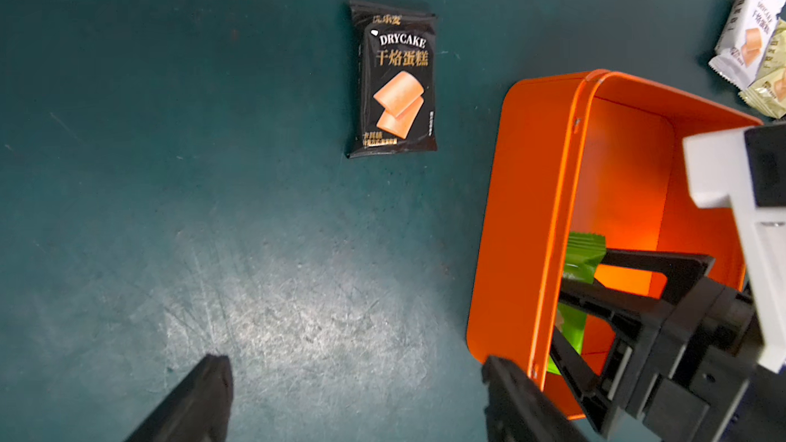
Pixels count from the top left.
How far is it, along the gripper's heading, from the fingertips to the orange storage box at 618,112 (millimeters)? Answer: 203
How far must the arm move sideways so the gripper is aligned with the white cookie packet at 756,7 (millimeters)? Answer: 332 right
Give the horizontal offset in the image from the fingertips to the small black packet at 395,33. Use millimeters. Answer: 18 right
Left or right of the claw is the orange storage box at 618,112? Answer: right
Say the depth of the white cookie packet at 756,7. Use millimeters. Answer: 312
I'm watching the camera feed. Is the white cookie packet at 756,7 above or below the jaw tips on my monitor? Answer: above
